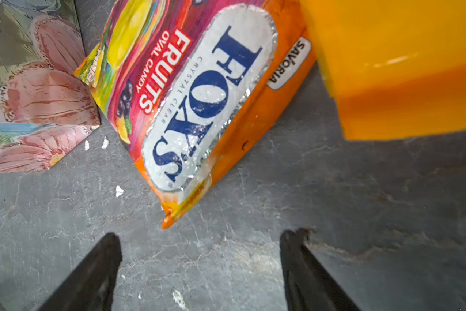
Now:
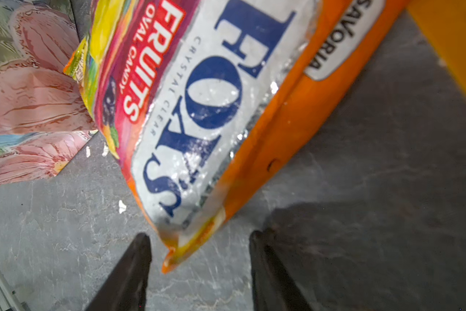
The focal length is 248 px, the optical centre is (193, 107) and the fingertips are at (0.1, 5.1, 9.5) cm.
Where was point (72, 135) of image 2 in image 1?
[74, 130]
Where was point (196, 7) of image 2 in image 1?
[200, 37]
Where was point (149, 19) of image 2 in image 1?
[164, 41]
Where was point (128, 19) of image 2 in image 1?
[146, 39]
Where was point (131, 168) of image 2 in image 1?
[142, 148]
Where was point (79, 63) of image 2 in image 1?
[90, 67]
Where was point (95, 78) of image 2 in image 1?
[111, 81]
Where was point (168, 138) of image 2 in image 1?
[175, 124]
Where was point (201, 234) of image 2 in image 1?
[194, 195]
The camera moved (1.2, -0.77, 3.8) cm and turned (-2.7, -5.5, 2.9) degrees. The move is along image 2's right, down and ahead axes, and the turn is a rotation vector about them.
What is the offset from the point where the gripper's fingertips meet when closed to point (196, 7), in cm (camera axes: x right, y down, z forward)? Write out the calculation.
Match in image 1: (200, 37)
Lens distortion: small
With the camera's turn undone = (200, 37) rotated by (2.7, 5.5, -2.9) degrees = (220, 23)
Shift in x = 220 − 196 = 24 px
Pixels from centre = 220 − 193 = 27 px
Depth = (focal length × move right − pixels from centre × move ahead) / shift = (248 × 1.2 − 27 × 3.8) / 24 = (297.6 − 102.6) / 24 = 195 / 24 = 8.1 cm
Right of the camera ≈ 0.1 cm
Down from the camera ≈ -3.1 cm
Offset = (right, down, depth) − fingertips = (0.1, -3.1, 8.1) − (0.1, 5.1, 9.5) = (0.0, -8.2, -1.4) cm
If I closed now, would that point be between the fingertips? no
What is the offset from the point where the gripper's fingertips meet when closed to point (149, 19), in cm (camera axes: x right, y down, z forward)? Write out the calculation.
Match in image 1: (164, 41)
Lens distortion: small
With the camera's turn undone = (164, 41) rotated by (2.7, 5.5, -2.9) degrees = (184, 30)
Shift in x = 184 − 149 = 35 px
Pixels from centre = 184 − 193 = -9 px
Depth = (focal length × move right − pixels from centre × move ahead) / shift = (248 × 1.2 − (-9) × 3.8) / 35 = (297.6 − (-34.2)) / 35 = 331.8 / 35 = 9.5 cm
Right of the camera ≈ -1.7 cm
Down from the camera ≈ -3.2 cm
Offset = (right, down, depth) − fingertips = (-1.7, -3.2, 9.5) − (0.1, 5.1, 9.5) = (-1.8, -8.3, 0.0) cm
If I closed now, would that point be between the fingertips? no
